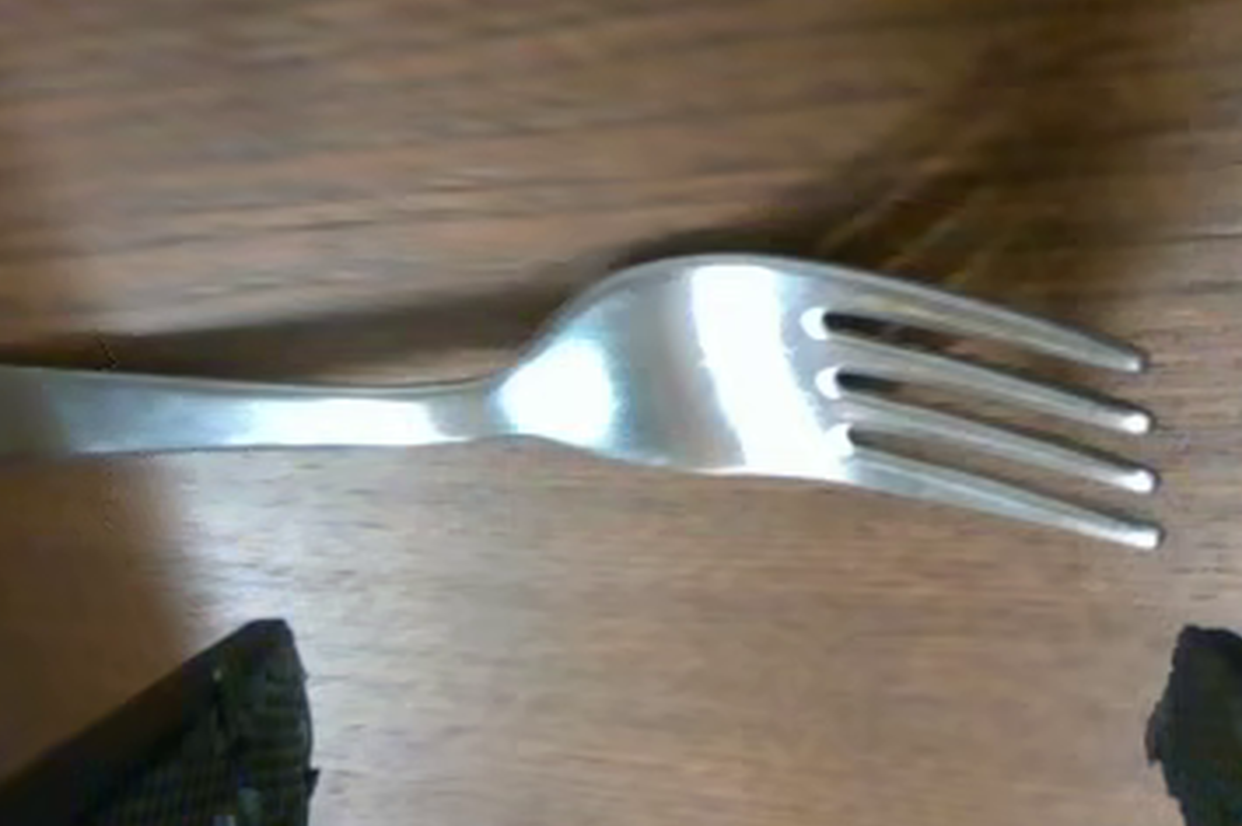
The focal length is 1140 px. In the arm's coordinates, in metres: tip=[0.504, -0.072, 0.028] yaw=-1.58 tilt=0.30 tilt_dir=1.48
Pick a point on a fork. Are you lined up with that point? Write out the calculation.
Fork: at (729, 362)
Going straight down, the gripper lands at: (821, 469)
Gap right in the image ≈ -0.010 m
Gap up in the image ≈ 0.012 m
Image right, in the arm's axes = (cos(yaw), sin(yaw)) = (cos(-1.58), sin(-1.58)) = (-0.009, -1.000)
Image up, in the arm's axes = (-sin(yaw), cos(yaw)) = (1.000, -0.009)
Move = gap right × image right + gap up × image up = -0.010 × (-0.009, -1.000) + 0.012 × (1.000, -0.009) = (0.012, 0.010) m
Goal = tip + move = (0.504, -0.072) + (0.012, 0.010) = (0.516, -0.062) m
Distance to move = √(0.012² + 0.010²) = 0.016 m
Lined up (within 0.02 m)? 0.016 < 0.02, so yes
